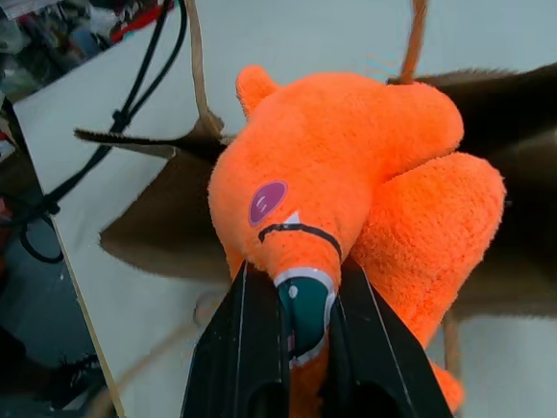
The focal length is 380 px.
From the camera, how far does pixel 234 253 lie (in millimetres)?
93

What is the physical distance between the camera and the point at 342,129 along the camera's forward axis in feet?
0.338

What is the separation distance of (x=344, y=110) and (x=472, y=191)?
0.127 ft

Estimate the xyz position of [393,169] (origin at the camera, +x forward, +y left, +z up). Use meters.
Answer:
(0.101, -0.030, 0.010)

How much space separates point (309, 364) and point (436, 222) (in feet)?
0.149

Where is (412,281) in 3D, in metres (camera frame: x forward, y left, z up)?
(0.089, -0.031, -0.017)

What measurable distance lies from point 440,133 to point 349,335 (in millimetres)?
71

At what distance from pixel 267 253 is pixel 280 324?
16mm

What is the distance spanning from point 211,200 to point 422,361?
0.064 meters

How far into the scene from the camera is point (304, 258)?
0.069 m

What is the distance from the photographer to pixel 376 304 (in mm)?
70

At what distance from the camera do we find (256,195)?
0.085 meters

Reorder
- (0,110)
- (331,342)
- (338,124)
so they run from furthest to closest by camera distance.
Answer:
(0,110), (338,124), (331,342)

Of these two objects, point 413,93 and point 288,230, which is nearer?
point 288,230

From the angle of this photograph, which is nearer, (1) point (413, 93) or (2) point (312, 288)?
(2) point (312, 288)

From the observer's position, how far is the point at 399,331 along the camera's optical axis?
6.6 cm

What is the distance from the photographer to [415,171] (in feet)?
0.327

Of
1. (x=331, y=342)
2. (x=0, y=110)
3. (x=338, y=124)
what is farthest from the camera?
(x=0, y=110)

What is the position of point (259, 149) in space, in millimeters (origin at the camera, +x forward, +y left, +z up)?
(95, 5, 15)

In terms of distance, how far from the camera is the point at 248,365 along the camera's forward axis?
0.190 feet

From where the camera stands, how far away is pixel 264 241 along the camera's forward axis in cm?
7.7

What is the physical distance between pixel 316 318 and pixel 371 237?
31 millimetres

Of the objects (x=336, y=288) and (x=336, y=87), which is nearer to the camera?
(x=336, y=288)
